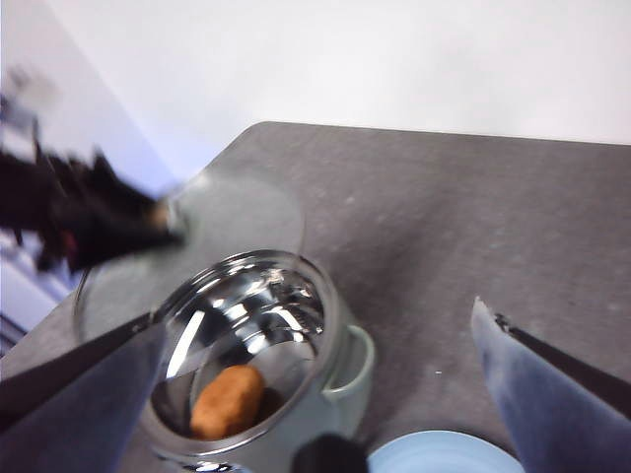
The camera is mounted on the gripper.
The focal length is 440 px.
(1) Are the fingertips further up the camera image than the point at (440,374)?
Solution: Yes.
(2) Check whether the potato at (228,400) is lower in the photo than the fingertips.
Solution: Yes.
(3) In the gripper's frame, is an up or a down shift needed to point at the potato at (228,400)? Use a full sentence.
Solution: In the gripper frame, pointing straight at the potato at (228,400) requires the gripper to move down.
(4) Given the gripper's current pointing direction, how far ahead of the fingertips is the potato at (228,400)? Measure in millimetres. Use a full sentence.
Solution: Projected onto the approach axis, the distance from the fingertips to the potato at (228,400) comes to 241 mm.
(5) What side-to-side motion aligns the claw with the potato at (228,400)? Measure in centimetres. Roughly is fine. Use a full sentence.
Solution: Taken left-right from the claw, the potato at (228,400) is located 9 cm to the left.
